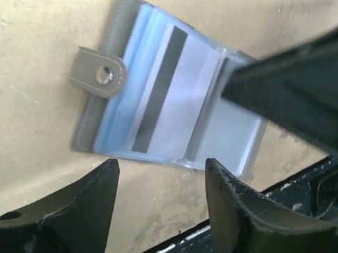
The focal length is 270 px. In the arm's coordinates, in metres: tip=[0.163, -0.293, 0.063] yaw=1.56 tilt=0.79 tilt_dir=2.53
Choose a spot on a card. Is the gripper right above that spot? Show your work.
Card: pixel (176, 99)
Where the gripper would land: (135, 146)
Gap right in the image ~ 0.030 m
Gap up in the image ~ 0.030 m
Image right, in the arm's axes = (cos(yaw), sin(yaw)) = (cos(1.56), sin(1.56)) = (0.011, 1.000)
Image up, in the arm's axes = (-sin(yaw), cos(yaw)) = (-1.000, 0.011)
Move = gap right * image right + gap up * image up = 0.030 * (0.011, 1.000) + 0.030 * (-1.000, 0.011) = (-0.030, 0.030) m
Goal = tip + move = (0.163, -0.293) + (-0.030, 0.030) = (0.133, -0.263) m
Length of the move = sqrt((-0.030)**2 + 0.030**2) = 0.042 m
Lined up (within 0.02 m)? 0.042 >= 0.02, so no
